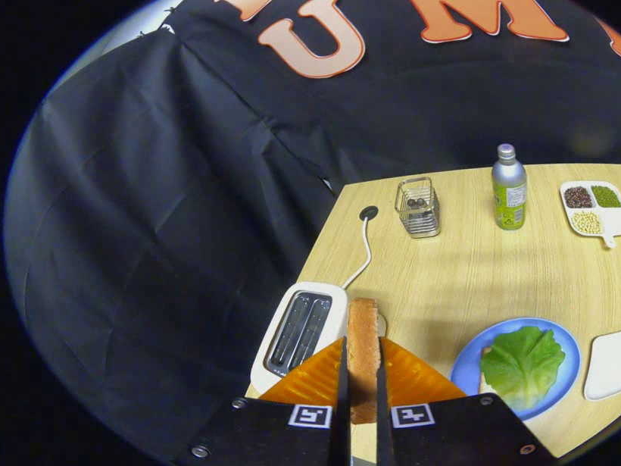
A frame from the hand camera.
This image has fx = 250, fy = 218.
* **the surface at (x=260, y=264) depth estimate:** 991 millimetres
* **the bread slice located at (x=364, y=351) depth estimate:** 106 millimetres
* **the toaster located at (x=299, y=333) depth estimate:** 326 millimetres
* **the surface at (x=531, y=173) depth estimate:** 401 millimetres
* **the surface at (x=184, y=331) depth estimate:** 747 millimetres
